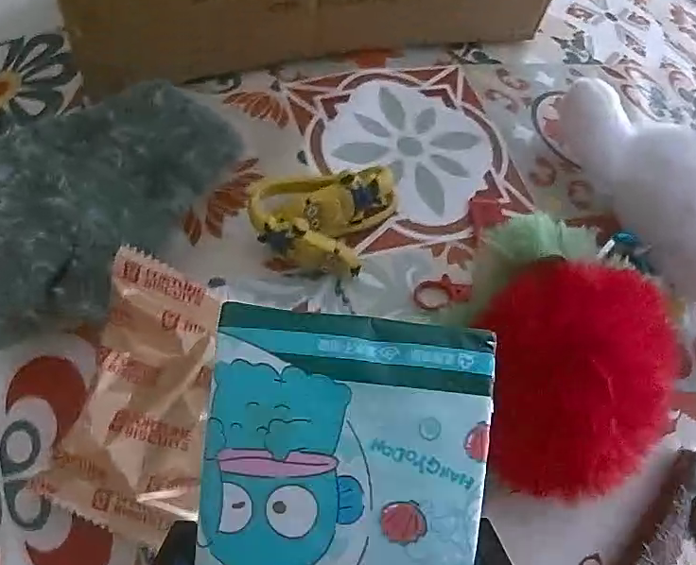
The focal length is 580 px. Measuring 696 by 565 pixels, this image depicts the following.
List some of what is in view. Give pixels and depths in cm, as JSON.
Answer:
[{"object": "blue cartoon packet", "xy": [341, 510], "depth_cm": 9.5}, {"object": "copper-coloured snack bag", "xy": [138, 406], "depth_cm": 15.7}, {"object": "yellow toy", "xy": [322, 213], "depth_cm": 20.7}, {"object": "grey-green fuzzy mitt", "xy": [53, 208], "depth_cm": 18.6}]

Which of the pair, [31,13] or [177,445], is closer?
[177,445]

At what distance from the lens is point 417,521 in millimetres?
95

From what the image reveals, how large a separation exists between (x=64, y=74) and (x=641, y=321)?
0.907 feet

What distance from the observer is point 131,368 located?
0.165 meters

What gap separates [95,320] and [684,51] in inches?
15.44

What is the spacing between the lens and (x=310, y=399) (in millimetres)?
100

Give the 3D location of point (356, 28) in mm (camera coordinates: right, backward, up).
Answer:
(4, -255, 120)

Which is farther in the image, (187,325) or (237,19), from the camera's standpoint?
(237,19)

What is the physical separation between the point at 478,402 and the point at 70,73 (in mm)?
261

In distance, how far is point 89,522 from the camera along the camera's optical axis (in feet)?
0.545

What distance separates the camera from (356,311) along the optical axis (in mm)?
211

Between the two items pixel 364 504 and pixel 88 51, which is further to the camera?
pixel 88 51

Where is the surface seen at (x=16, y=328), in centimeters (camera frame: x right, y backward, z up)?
(-12.5, -19.5, -1.3)

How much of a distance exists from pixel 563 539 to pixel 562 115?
18.1 cm

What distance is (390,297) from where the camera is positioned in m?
0.215

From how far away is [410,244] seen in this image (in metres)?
0.227

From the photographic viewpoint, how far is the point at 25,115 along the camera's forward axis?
244mm
